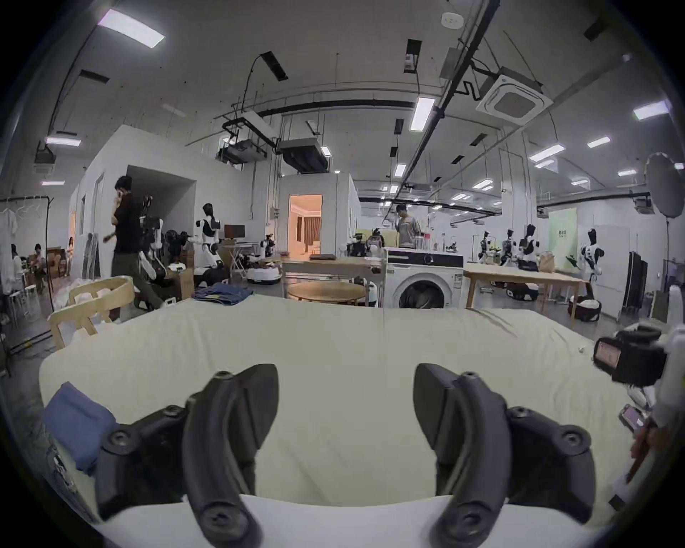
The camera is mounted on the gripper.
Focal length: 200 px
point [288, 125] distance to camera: 526 cm.
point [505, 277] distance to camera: 124 cm.
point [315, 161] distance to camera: 524 cm.
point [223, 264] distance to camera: 338 cm.
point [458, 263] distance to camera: 133 cm.
